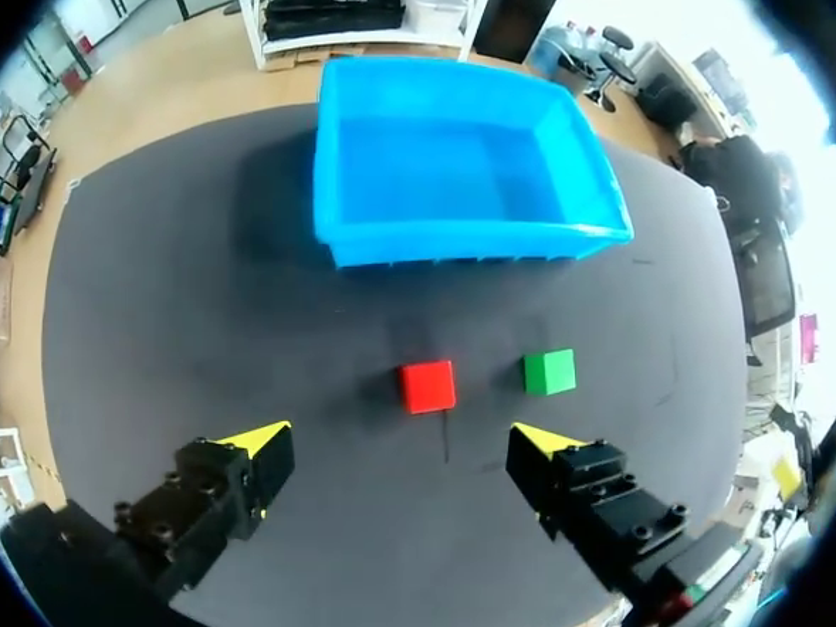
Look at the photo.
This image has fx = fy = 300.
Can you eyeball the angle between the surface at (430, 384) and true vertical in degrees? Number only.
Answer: 88
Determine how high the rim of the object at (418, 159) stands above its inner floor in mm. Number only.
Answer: 68
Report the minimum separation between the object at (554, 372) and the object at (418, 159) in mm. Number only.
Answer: 70
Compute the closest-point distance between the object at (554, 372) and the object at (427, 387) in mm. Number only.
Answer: 65
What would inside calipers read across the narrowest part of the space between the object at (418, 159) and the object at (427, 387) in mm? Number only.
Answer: 66
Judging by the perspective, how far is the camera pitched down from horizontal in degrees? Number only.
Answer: 76
